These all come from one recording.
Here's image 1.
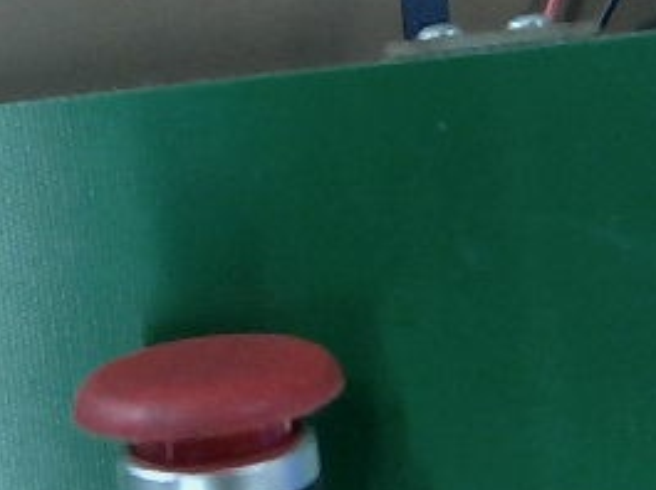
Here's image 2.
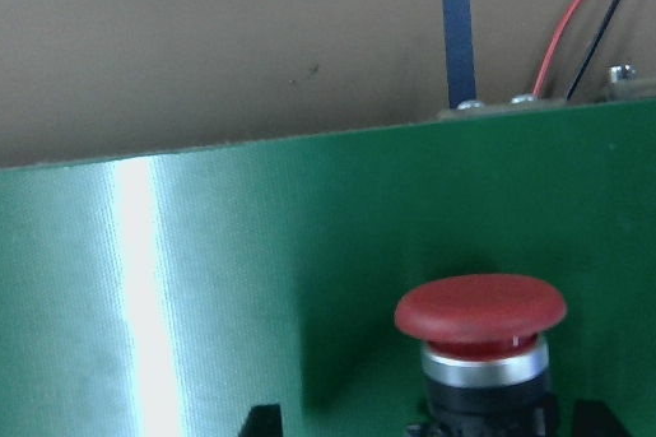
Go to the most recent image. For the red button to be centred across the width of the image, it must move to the left.
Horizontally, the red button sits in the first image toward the left.
